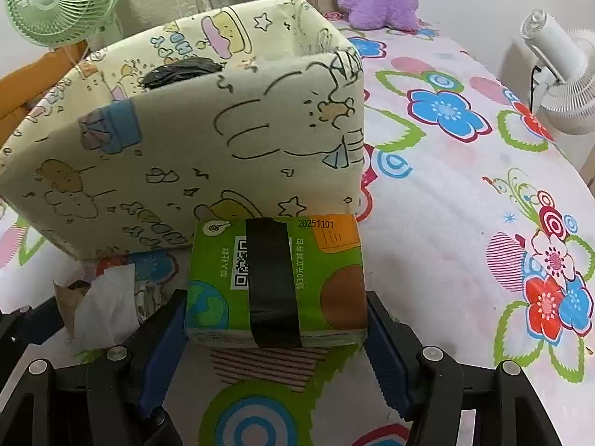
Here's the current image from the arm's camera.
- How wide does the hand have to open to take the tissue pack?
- 2.7 in wide.
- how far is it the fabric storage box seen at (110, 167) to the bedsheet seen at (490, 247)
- Roughly 7.8 in.
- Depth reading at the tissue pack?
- That's 4.2 in.
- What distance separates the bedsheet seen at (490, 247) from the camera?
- Maybe 5.2 in.
